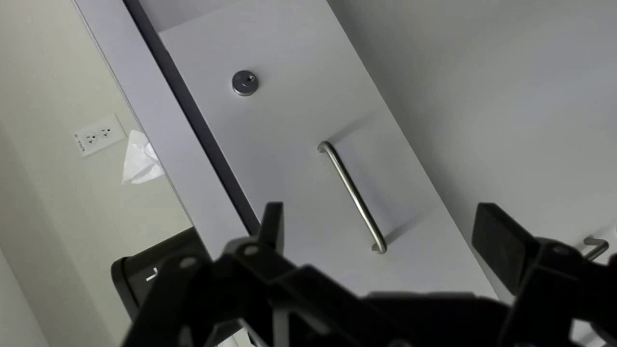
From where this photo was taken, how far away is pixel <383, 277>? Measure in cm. approximately 32.2 cm
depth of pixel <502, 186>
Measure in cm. approximately 40.0 cm
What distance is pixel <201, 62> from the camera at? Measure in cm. approximately 32.7 cm
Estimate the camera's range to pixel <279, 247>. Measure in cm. approximately 13.5 cm
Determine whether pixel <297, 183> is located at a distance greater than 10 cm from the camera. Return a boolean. true
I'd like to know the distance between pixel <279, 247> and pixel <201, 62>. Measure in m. approximately 0.249 m
